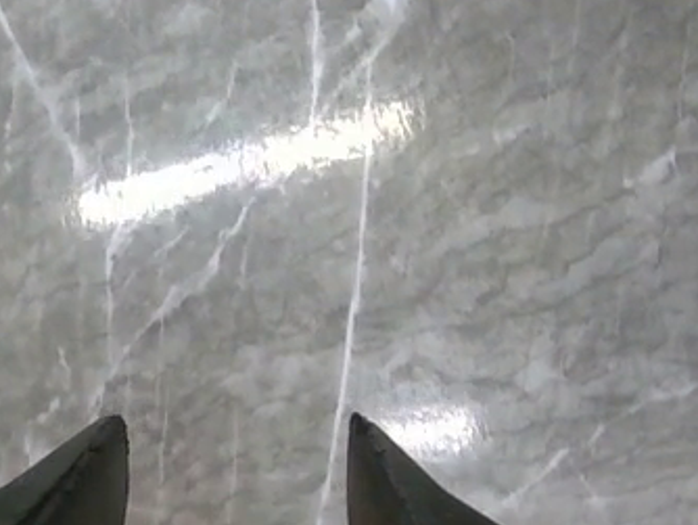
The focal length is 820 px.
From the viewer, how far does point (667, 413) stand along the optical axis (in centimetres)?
28.4

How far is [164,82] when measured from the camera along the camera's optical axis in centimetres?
31.7

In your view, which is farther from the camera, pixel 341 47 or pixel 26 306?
pixel 26 306

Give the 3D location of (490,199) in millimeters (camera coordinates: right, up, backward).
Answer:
(47, 21, -290)

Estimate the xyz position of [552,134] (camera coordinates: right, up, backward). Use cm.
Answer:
(6.6, 4.1, -28.1)

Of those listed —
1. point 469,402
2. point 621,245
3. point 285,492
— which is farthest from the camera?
point 285,492

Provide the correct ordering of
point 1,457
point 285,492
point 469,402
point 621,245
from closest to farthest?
point 621,245, point 469,402, point 285,492, point 1,457

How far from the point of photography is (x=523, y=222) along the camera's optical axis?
28.7 centimetres

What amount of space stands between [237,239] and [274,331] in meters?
0.04

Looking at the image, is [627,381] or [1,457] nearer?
[627,381]

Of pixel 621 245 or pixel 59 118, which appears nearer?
pixel 621 245

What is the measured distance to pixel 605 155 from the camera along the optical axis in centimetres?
27.7

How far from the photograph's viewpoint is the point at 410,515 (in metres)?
0.10

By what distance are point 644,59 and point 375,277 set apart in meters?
0.11

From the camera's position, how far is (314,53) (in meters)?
0.30

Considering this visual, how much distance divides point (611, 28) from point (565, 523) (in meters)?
0.17

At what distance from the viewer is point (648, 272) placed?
0.915 feet

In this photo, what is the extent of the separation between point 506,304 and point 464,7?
100 millimetres

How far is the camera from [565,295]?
28.7 centimetres

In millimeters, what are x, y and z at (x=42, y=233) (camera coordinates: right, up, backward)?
(-132, 13, -345)

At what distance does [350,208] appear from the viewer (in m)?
0.30

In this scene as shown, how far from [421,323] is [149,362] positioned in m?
0.12
